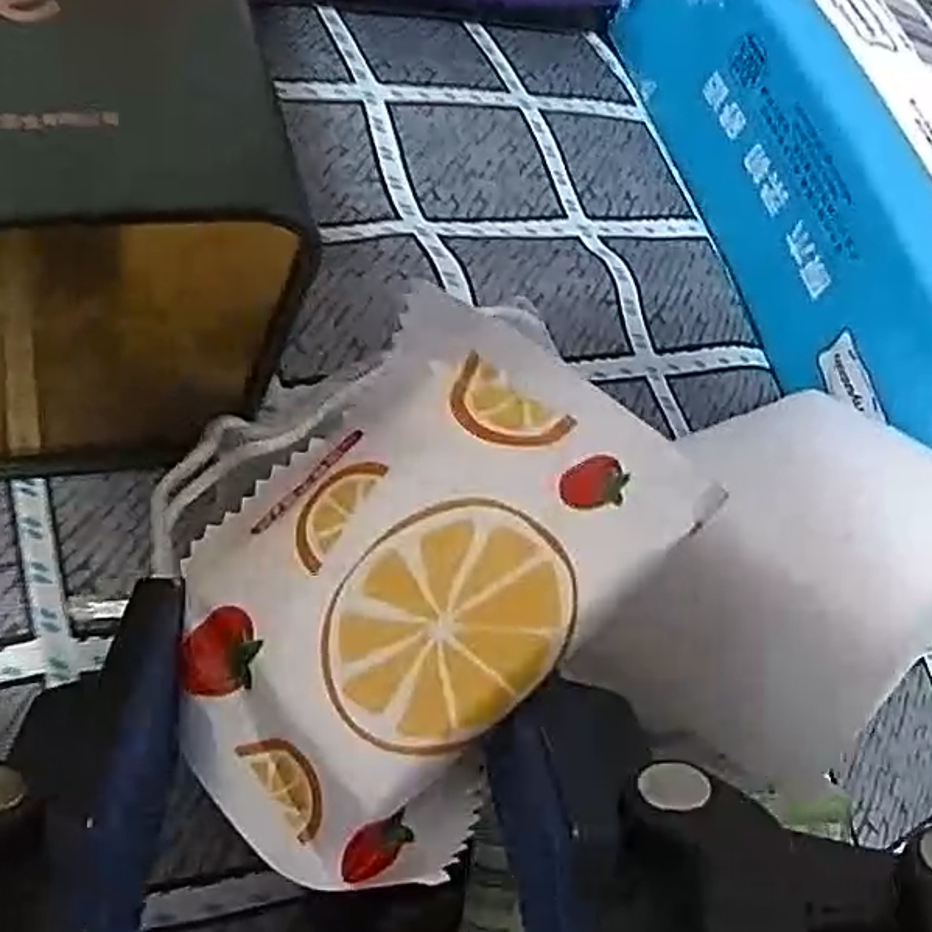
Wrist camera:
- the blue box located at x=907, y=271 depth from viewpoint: 6.5 inches.
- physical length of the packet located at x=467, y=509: 2.7 inches.
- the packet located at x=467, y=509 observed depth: 4.2 inches.
